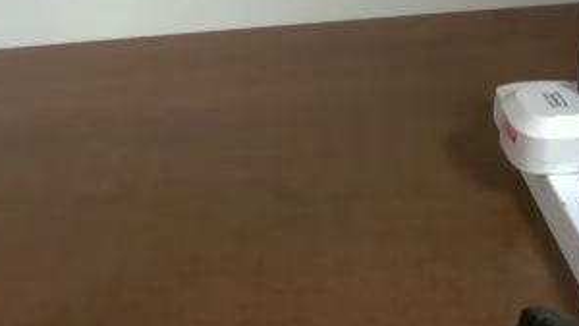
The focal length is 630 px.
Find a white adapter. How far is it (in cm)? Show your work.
Position in the image: (570, 132)
Edges: (572, 83), (572, 170)
Span in pixels = 170 - 83 = 87 px
Physical span: about 4.9 cm
Depth = focal length * physical span / span in pixels = 630 * 4.9 / 87 = 35.5 cm
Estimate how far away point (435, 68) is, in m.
0.51
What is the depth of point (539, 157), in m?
0.33
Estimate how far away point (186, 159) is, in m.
0.44
